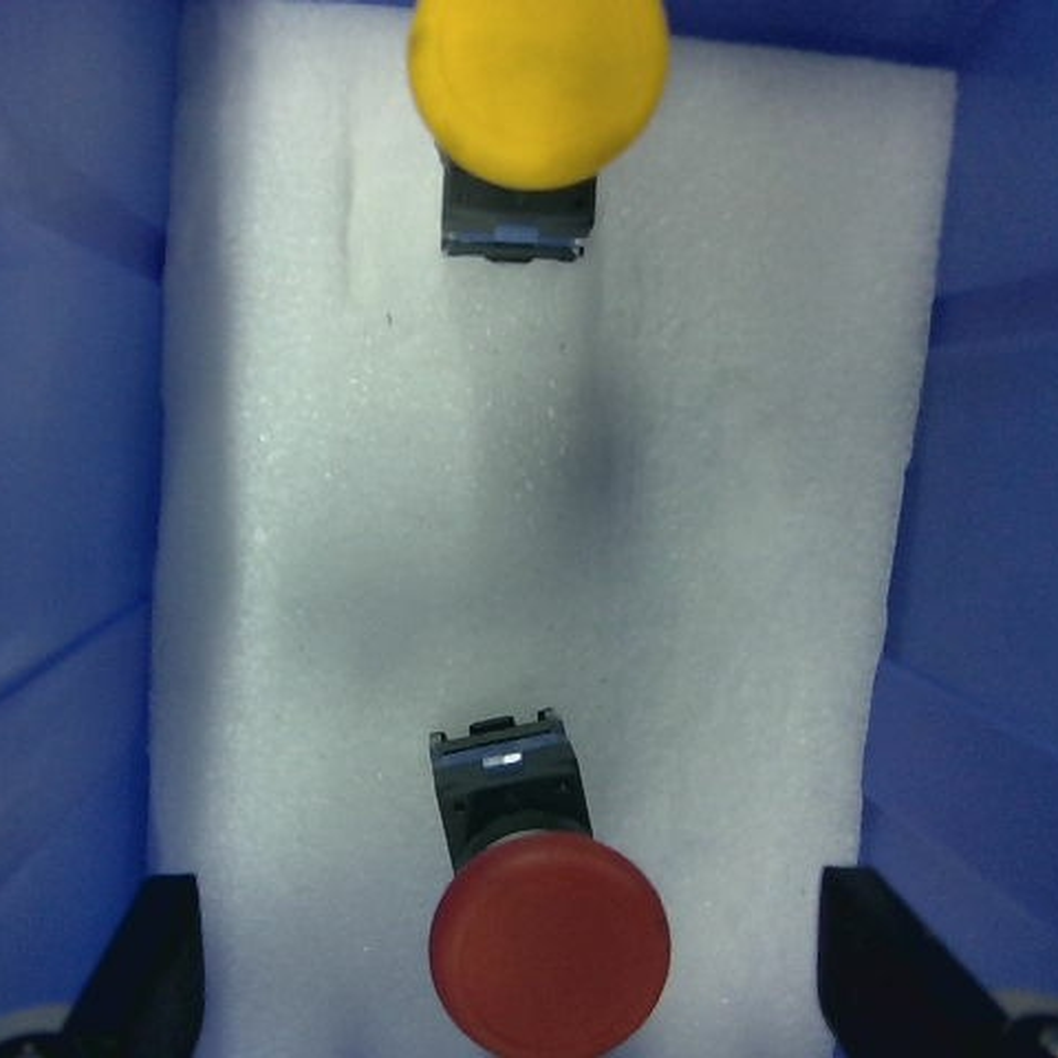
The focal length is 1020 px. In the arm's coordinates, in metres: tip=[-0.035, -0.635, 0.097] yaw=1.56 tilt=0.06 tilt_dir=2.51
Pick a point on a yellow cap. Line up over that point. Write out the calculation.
Yellow cap: at (536, 89)
Spot straight below the gripper: (502, 899)
Offset right in the picture ≈ 0.006 m
Offset up in the picture ≈ 0.121 m
Picture right, in the arm's axes = (cos(yaw), sin(yaw)) = (cos(1.56), sin(1.56)) = (0.011, 1.000)
Picture up, in the arm's axes = (-sin(yaw), cos(yaw)) = (-1.000, 0.011)
Move = offset right · picture right + offset up · picture up = 0.006 · (0.011, 1.000) + 0.121 · (-1.000, 0.011) = (-0.121, 0.007) m
New position = tip + move = (-0.035, -0.635) + (-0.121, 0.007) = (-0.156, -0.628) m
Length of the move = √((-0.121)² + 0.007²) = 0.121 m
Lined up before the move (within 0.02 m)? 0.121 ≥ 0.02, so no
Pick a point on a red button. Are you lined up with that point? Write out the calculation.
Red button: at (552, 937)
Spot straight below the gripper: (502, 899)
Offset right in the picture ≈ 0.007 m
Offset up in the picture ≈ -0.006 m
Picture right, in the arm's axes = (cos(yaw), sin(yaw)) = (cos(1.56), sin(1.56)) = (0.011, 1.000)
Picture up, in the arm's axes = (-sin(yaw), cos(yaw)) = (-1.000, 0.011)
Move = offset right · picture right + offset up · picture up = 0.007 · (0.011, 1.000) + (-0.006) · (-1.000, 0.011) = (0.006, 0.007) m
New position = tip + move = (-0.035, -0.635) + (0.006, 0.007) = (-0.029, -0.628) m
Length of the move = √(0.006² + 0.007²) = 0.009 m
Lined up (within 0.02 m)? 0.009 < 0.02, so yes
